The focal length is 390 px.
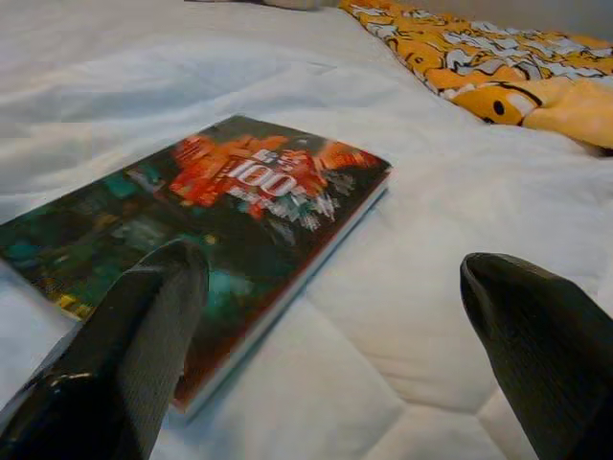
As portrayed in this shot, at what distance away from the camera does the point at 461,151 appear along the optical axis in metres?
0.331

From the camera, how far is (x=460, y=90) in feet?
1.485

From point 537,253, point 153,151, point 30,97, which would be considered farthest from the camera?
point 30,97

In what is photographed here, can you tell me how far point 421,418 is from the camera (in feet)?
0.575

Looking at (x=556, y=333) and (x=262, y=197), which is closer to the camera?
(x=556, y=333)

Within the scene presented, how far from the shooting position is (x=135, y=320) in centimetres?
6.4

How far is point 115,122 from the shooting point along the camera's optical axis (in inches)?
12.11

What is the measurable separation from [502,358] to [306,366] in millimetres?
110

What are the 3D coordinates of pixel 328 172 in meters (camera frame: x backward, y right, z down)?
(-0.267, 0.014, -0.036)

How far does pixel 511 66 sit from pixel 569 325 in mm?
713

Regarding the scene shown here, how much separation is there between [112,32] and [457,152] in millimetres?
531

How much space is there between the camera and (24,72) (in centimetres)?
37.8

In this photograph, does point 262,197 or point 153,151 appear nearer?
point 262,197

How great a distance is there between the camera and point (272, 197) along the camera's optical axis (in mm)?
242

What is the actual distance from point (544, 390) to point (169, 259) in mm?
78

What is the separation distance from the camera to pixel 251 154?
28.0cm

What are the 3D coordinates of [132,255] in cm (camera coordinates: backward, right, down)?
(-19.3, -8.7, 1.4)

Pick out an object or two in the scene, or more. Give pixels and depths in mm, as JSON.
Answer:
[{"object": "book", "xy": [221, 192], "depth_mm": 241}]
